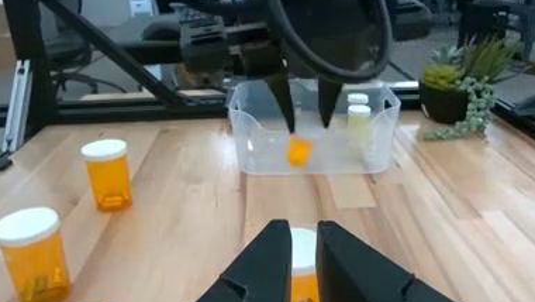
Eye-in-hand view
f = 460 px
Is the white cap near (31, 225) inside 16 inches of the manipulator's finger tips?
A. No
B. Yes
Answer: B. Yes
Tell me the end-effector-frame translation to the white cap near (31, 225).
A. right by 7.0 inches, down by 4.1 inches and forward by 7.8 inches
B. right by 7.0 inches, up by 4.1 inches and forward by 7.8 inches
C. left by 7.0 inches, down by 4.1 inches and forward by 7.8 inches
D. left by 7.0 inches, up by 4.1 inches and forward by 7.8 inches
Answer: C. left by 7.0 inches, down by 4.1 inches and forward by 7.8 inches
